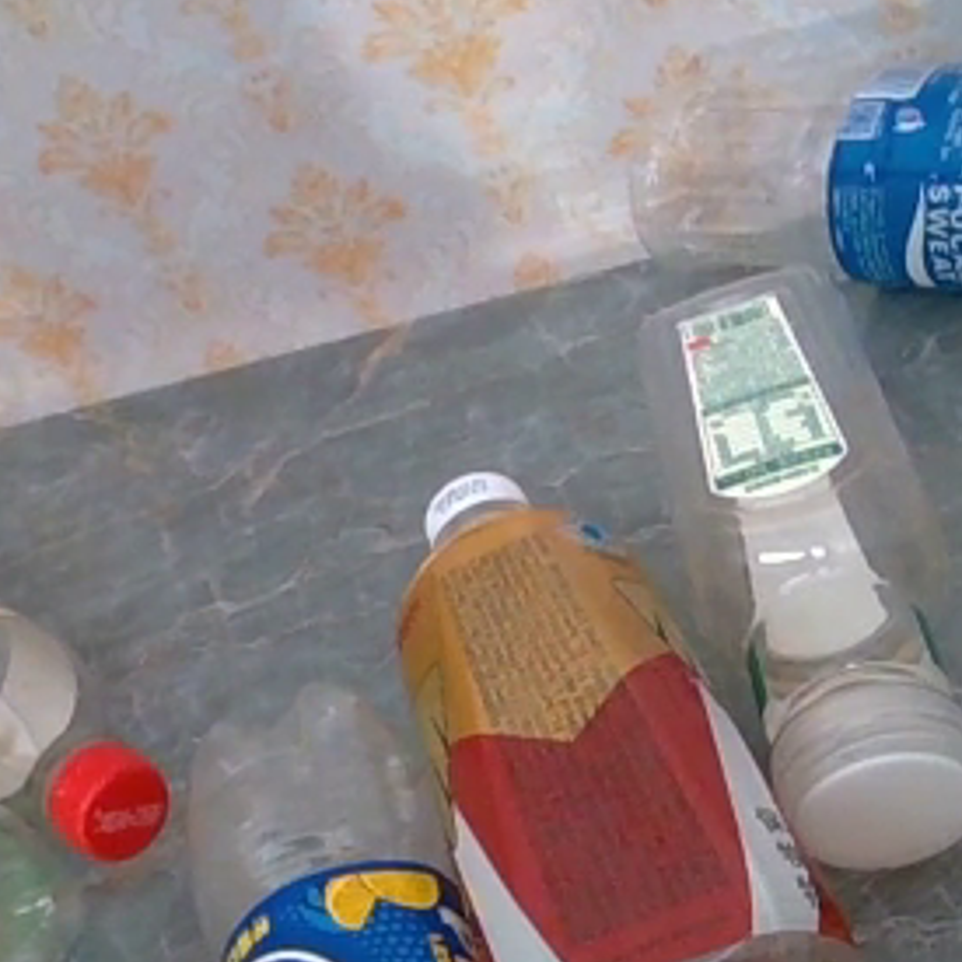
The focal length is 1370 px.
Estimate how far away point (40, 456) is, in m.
0.586
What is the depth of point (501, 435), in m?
0.464
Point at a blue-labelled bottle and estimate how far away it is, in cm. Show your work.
Pixel: (942, 180)
Endpoints: (916, 68), (916, 288)
Size in the image = 288 - 68 = 220 px
Physical size ≈ 6.2 cm
Distance from the camera = focal length · physical size / size in the image = 1370 · 6.2 / 220 = 38.6 cm
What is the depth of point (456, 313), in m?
0.529
